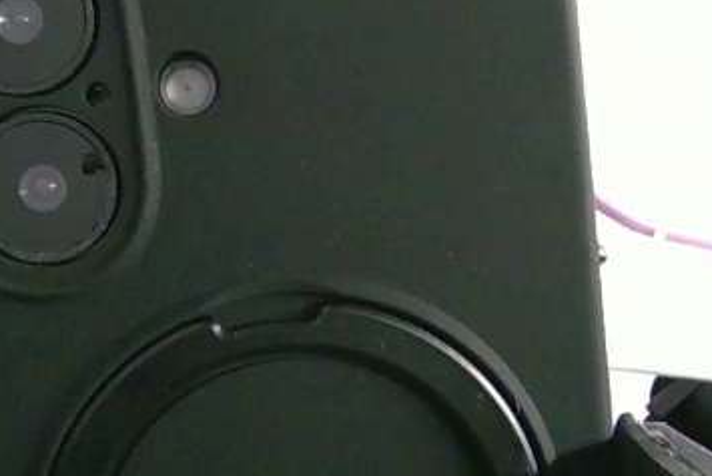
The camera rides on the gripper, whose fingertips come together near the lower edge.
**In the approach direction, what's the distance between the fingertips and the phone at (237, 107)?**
13 millimeters

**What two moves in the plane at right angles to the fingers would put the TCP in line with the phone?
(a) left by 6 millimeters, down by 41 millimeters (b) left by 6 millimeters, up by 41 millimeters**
b

